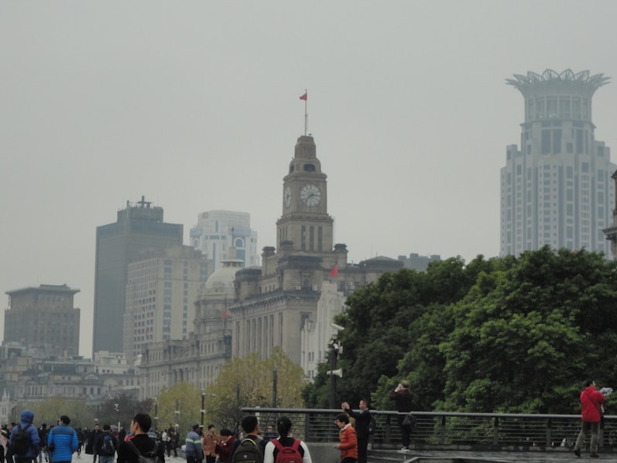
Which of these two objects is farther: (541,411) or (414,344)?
(414,344)

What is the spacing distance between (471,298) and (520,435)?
23570 mm

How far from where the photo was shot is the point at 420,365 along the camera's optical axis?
231ft

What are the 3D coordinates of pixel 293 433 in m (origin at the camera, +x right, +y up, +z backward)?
(-0.48, -6.57, -44.61)

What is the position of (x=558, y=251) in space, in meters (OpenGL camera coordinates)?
(11.24, -0.90, -61.66)

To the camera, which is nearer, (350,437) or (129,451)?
(129,451)

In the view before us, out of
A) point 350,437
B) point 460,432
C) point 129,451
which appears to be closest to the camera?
point 129,451

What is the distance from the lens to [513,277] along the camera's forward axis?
6195cm

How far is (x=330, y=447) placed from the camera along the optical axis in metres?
38.7

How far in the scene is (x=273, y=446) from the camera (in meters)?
19.1

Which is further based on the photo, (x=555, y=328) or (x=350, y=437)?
(x=555, y=328)

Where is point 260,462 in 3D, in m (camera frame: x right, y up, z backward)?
(-0.66, -3.20, -18.98)

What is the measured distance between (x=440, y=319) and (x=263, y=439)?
51.0 metres

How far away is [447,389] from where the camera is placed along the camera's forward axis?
62587 millimetres

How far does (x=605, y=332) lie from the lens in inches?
2322

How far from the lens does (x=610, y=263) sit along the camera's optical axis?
2406 inches

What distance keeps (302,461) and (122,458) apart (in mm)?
2775

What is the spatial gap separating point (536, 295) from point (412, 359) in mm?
13751

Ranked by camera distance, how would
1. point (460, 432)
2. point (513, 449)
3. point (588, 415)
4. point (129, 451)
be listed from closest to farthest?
point (129, 451)
point (588, 415)
point (513, 449)
point (460, 432)

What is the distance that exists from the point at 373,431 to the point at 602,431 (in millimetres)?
7531

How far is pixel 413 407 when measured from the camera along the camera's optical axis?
68289 mm

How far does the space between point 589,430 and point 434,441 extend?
33.9ft

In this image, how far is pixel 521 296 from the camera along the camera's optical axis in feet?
198
